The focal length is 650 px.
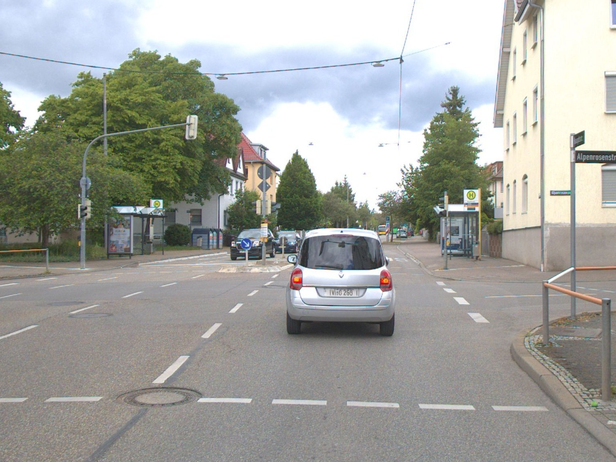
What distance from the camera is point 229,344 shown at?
9138 mm

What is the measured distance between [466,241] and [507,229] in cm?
487

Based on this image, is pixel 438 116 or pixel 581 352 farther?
pixel 438 116

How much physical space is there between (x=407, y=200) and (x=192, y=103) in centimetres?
3050

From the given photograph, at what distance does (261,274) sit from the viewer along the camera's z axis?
24.4 meters

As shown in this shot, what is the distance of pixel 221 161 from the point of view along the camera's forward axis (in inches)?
2156

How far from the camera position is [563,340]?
886cm

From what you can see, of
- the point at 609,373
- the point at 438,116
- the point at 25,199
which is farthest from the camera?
the point at 438,116

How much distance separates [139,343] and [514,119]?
2565 cm

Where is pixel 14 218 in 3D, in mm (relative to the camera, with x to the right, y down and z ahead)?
(-14256, -593, 32310)

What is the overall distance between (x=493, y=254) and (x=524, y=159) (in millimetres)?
10052

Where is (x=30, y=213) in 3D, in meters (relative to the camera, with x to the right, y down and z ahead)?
(-13.61, -0.80, 32.60)

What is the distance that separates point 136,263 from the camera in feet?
113

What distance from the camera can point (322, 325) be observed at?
30.3 feet

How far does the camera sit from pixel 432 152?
68089 millimetres

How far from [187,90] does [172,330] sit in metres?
42.7

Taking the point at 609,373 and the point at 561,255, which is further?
the point at 561,255

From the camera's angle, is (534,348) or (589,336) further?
(589,336)

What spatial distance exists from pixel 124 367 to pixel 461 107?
237ft

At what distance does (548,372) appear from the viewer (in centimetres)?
718

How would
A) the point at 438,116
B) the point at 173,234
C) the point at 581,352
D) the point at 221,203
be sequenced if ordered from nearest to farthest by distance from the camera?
the point at 581,352, the point at 173,234, the point at 221,203, the point at 438,116

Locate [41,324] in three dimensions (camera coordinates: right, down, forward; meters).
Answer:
(-4.58, 1.54, 11.45)

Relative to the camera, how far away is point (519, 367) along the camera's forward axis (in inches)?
304
